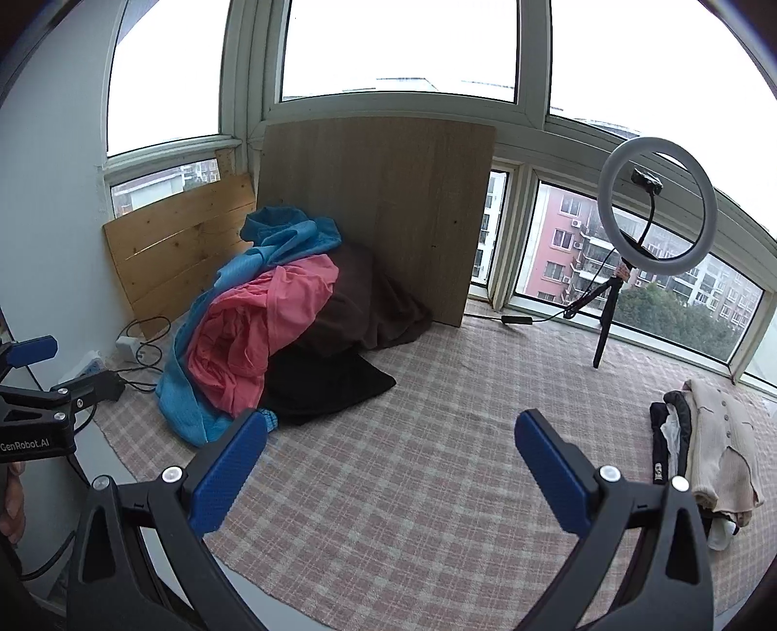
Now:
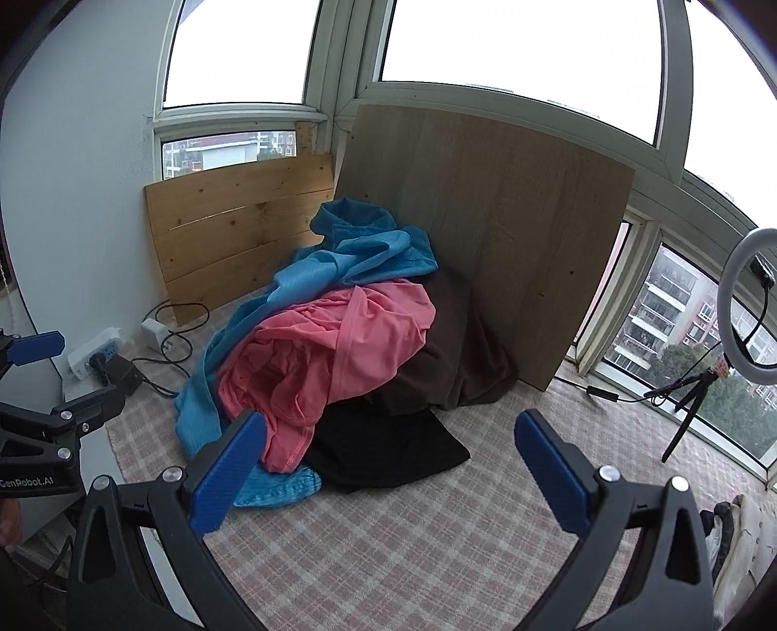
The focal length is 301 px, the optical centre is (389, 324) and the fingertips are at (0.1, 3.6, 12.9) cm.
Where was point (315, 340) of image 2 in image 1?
[251, 303]
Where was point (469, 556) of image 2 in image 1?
[410, 459]
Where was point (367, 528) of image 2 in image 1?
[319, 449]
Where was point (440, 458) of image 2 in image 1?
[371, 387]
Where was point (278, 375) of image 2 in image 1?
[230, 340]
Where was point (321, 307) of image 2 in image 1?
[254, 284]
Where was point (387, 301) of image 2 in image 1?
[300, 270]
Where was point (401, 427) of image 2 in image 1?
[335, 368]
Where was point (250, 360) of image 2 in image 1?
[208, 335]
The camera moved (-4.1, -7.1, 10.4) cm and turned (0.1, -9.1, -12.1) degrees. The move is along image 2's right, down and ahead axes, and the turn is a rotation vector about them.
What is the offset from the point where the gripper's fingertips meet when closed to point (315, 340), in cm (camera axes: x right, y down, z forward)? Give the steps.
Match in image 1: (251, 303)
Lens distortion: too large to triangulate
Depth ≈ 26.5 cm
Right of the camera = (x - centre x) × depth / focal length = (315 - 389) × 26.5 / 301 = -6.5 cm
Down from the camera = (y - centre y) × depth / focal length = (340 - 324) × 26.5 / 301 = 1.4 cm
Offset = (right, down, depth) - fingertips = (-6.5, 1.4, 26.5) - (0.1, 3.6, 12.9) = (-6.6, -2.2, 13.6) cm
Would closing now pinch that exact spot? no
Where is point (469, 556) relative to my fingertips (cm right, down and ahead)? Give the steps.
Match in image 1: (410, 459)
Lens distortion: too large to triangulate
Depth ≈ 23.9 cm
Right of the camera ≈ 8.5 cm
Down from the camera ≈ 24.7 cm
Offset = (right, down, depth) - fingertips = (8.5, 24.7, 23.9) - (0.1, 3.6, 12.9) = (8.4, 21.1, 11.0) cm
Would closing now pinch that exact spot? no
